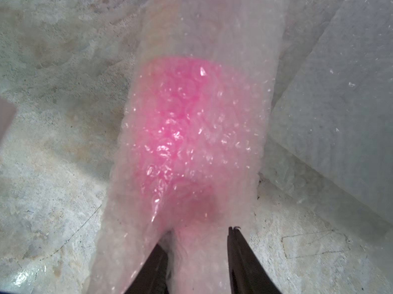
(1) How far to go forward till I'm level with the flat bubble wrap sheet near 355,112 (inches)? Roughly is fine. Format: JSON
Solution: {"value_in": 3}
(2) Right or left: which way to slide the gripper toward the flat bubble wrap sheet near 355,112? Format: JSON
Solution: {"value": "right"}
